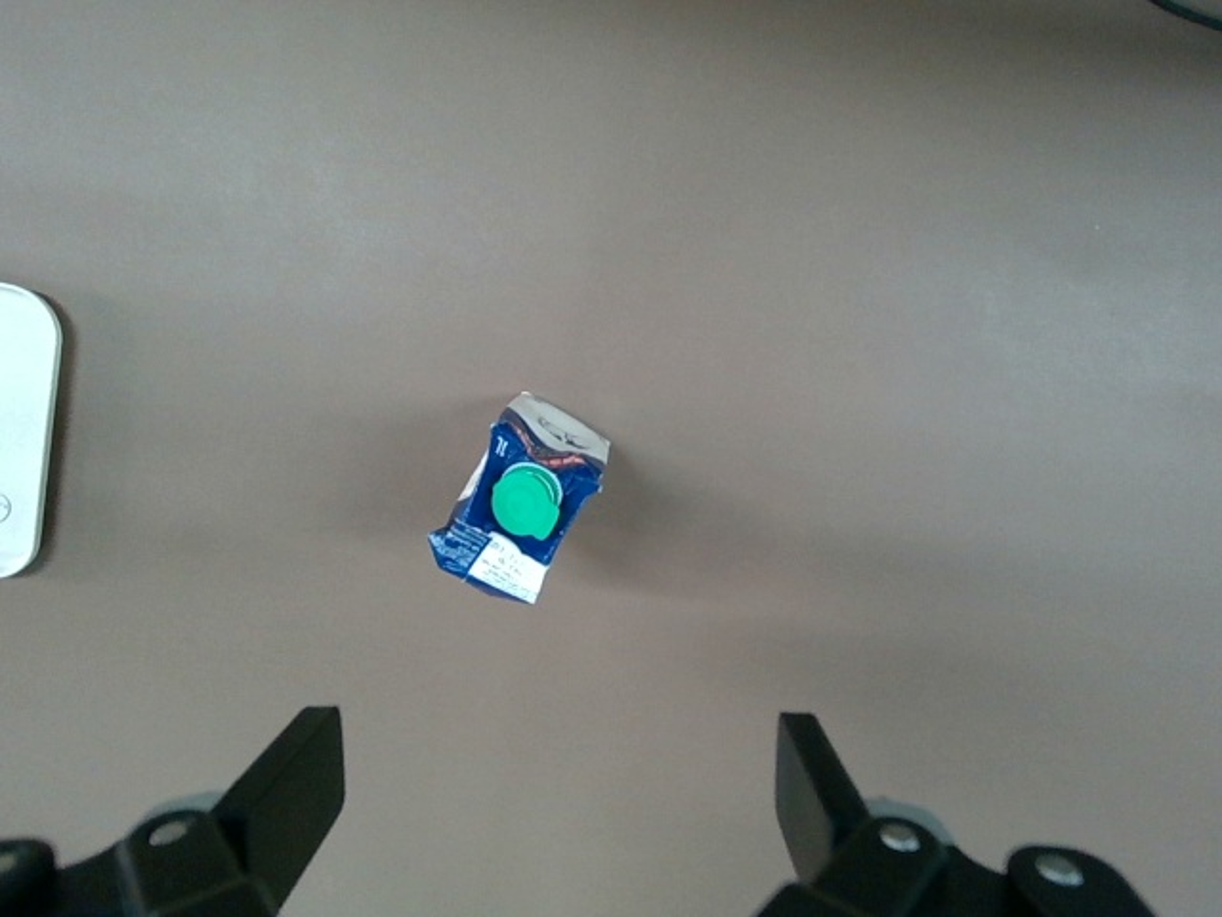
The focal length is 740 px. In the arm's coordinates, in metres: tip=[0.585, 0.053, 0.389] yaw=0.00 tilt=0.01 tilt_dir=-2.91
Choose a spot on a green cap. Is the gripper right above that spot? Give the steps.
Green cap: pixel (527, 491)
Spot straight below the gripper: (603, 480)
Gap right in the image ≈ -0.031 m
Gap up in the image ≈ 0.023 m
Image right, in the arm's axes = (cos(yaw), sin(yaw)) = (cos(0.00), sin(0.00)) = (1.000, 0.000)
Image up, in the arm's axes = (-sin(yaw), cos(yaw)) = (0.000, 1.000)
Move = gap right × image right + gap up × image up = -0.031 × (1.000, 0.000) + 0.023 × (0.000, 1.000) = (-0.031, 0.023) m
New position = tip + move = (0.585, 0.053) + (-0.031, 0.023) = (0.554, 0.076) m
Length of the move = √((-0.031)² + 0.023²) = 0.039 m
Lined up (within 0.02 m)? 0.039 ≥ 0.02, so no
